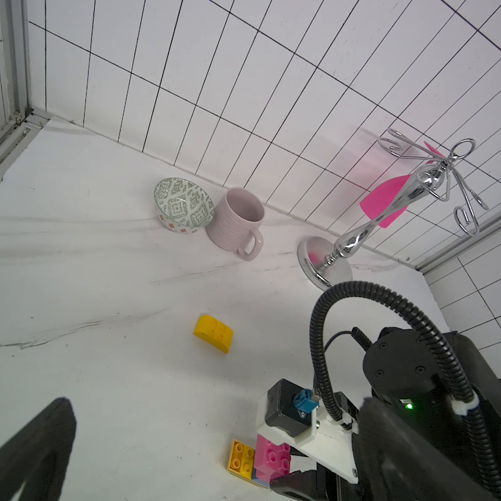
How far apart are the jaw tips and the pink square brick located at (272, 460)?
0.266 m
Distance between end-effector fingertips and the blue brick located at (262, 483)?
0.309 m
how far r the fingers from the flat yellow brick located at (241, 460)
0.324 m
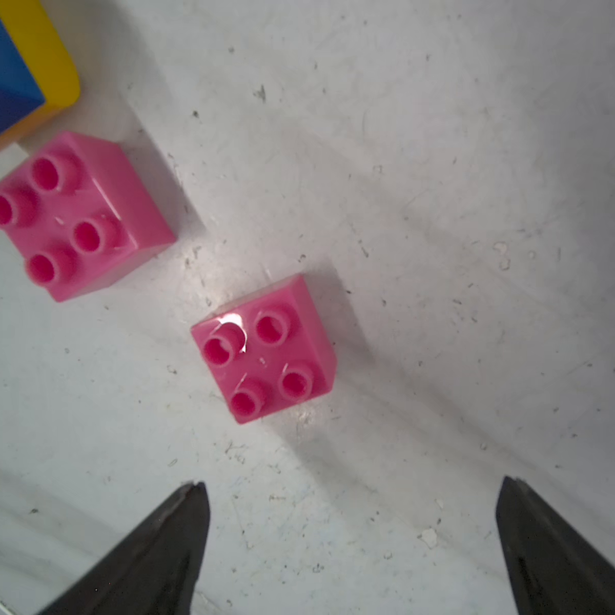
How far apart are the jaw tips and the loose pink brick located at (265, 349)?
0.046 m
